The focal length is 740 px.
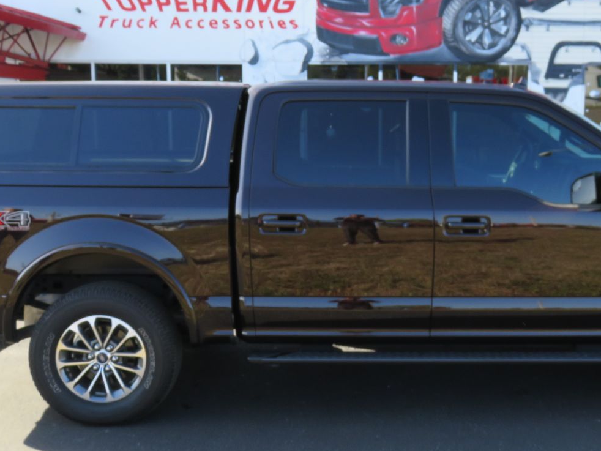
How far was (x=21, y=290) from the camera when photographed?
442 centimetres

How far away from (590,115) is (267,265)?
9.79 metres

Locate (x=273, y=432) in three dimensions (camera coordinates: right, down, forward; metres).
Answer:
(-0.15, 1.19, 4.31)

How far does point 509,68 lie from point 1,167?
9.59 metres

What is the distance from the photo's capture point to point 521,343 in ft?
14.1

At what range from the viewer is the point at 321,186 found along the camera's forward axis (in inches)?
167

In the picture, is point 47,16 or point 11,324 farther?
point 47,16

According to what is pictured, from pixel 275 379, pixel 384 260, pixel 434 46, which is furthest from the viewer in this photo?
pixel 434 46

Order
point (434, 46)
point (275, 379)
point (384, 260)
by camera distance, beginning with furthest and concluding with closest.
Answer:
point (434, 46) > point (275, 379) > point (384, 260)

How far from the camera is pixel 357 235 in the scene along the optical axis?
4.15 metres

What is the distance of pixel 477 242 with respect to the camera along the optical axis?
4.10 m

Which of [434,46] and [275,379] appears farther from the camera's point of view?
[434,46]

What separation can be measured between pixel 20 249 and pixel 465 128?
2624 millimetres

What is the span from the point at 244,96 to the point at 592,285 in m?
2.32

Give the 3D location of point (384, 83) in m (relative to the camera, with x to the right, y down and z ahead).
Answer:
(0.49, -0.84, 4.33)

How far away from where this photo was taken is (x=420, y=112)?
4.27 m

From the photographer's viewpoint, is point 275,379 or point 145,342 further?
point 275,379

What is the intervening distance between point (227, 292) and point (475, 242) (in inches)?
56.3

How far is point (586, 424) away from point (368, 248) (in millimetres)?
1654

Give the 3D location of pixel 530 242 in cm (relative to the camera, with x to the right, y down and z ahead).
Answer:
(129, 10, 407)

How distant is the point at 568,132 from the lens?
4177 mm

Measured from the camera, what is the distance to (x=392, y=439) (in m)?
4.15

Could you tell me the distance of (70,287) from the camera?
474 centimetres
